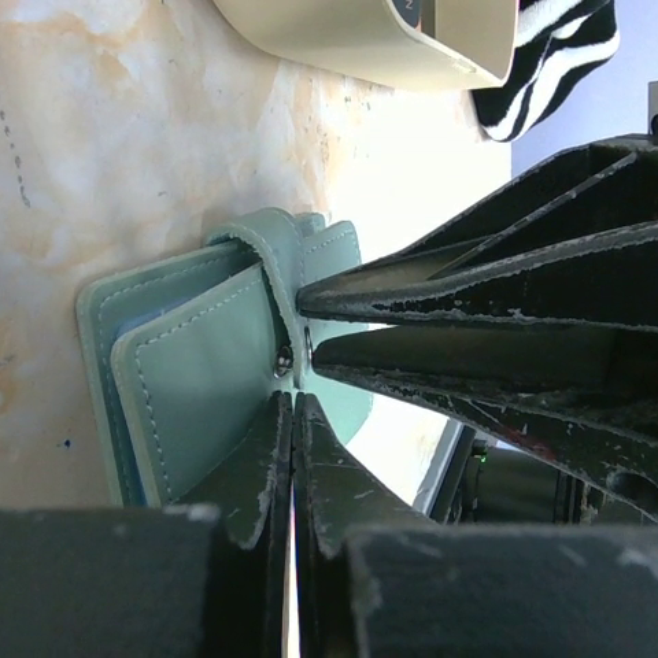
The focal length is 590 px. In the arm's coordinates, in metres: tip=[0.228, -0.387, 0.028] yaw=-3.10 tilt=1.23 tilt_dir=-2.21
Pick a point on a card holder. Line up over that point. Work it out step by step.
Card holder: at (191, 322)
Where the gripper would land: (292, 406)
Gap right in the picture ≈ -0.038 m
Gap up in the picture ≈ 0.023 m
Picture right, in the arm's axes = (cos(yaw), sin(yaw)) = (cos(-3.10), sin(-3.10)) = (-0.999, -0.042)
Picture up, in the arm's axes = (-sin(yaw), cos(yaw)) = (0.042, -0.999)
Move = gap right × picture right + gap up × picture up = -0.038 × (-0.999, -0.042) + 0.023 × (0.042, -0.999) = (0.039, -0.021) m
Goal = tip + move = (0.228, -0.387) + (0.039, -0.021) = (0.267, -0.408) m
Length of the move = √(0.039² + (-0.021)²) = 0.044 m
Lined up before moving (within 0.02 m)? 0.044 ≥ 0.02, so no
